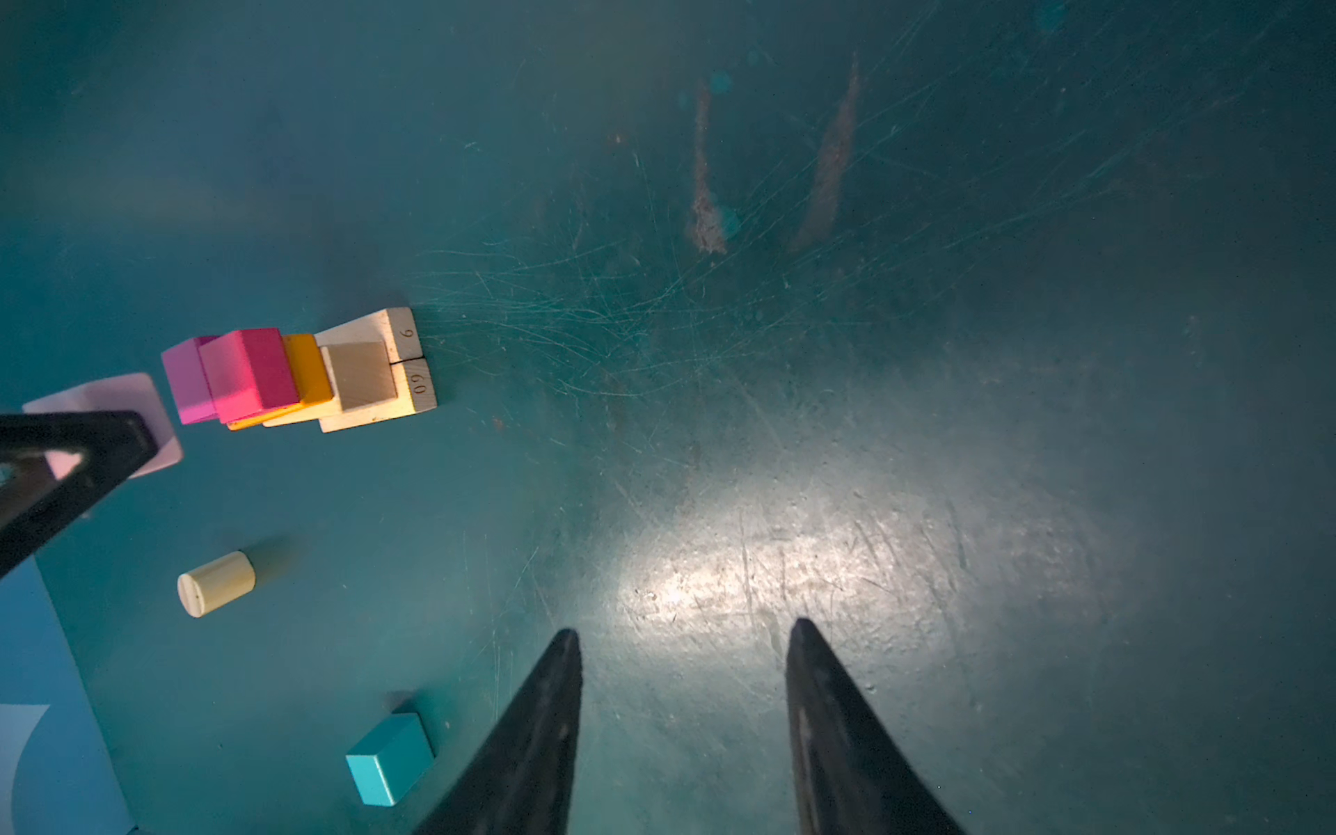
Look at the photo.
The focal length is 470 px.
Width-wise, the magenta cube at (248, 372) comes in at 3.3 cm.
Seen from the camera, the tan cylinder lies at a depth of 32.1 cm.
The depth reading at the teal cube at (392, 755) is 27.5 cm.
